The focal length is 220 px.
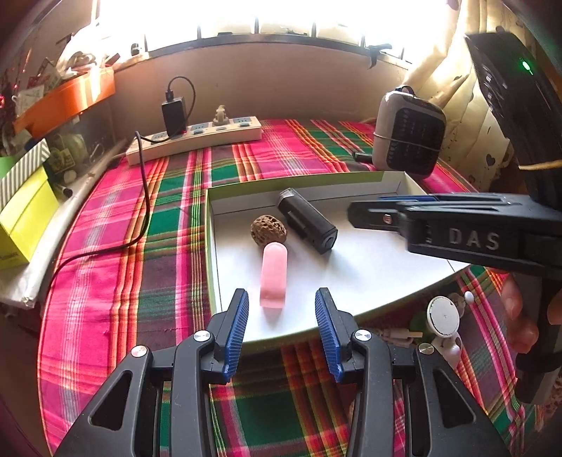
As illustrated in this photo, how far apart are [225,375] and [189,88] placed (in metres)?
0.559

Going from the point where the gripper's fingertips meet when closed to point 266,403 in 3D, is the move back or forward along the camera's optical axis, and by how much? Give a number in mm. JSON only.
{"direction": "back", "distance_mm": 20}

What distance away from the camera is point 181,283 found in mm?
166

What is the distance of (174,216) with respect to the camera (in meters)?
0.218

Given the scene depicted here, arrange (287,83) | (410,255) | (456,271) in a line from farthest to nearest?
(287,83) > (410,255) > (456,271)

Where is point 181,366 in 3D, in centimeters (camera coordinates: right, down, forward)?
(-3.3, 4.3, 5.8)

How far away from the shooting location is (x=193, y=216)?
0.217 m

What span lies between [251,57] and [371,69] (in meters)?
0.314

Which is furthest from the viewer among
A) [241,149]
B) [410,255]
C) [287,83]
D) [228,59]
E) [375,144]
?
[287,83]

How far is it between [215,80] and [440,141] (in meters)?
0.485

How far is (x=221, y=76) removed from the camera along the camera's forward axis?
39.1 cm

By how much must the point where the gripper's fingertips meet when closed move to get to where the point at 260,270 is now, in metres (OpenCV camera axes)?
(-0.017, -0.009, 0.045)

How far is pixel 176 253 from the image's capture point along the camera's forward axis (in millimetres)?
186

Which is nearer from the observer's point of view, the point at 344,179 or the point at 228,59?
the point at 344,179

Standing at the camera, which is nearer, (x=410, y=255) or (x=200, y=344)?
(x=200, y=344)

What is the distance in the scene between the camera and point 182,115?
0.300m

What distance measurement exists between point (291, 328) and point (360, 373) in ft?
0.282

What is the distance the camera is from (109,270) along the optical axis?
0.165m

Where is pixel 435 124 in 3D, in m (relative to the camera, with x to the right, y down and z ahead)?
(0.222, -0.165, 0.220)

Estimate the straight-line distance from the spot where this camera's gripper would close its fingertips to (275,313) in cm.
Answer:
2.9

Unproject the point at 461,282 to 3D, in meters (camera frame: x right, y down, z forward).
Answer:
(0.196, 0.047, 0.171)

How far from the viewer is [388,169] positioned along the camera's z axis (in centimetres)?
28.2

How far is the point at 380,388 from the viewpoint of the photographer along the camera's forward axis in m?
0.048

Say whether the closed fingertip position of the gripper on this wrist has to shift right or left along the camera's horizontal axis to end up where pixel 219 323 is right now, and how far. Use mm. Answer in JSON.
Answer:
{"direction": "left", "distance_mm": 26}

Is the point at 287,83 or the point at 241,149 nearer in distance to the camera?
the point at 241,149

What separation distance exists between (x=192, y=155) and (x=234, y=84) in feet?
0.832

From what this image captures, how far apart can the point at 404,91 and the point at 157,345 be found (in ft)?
1.451
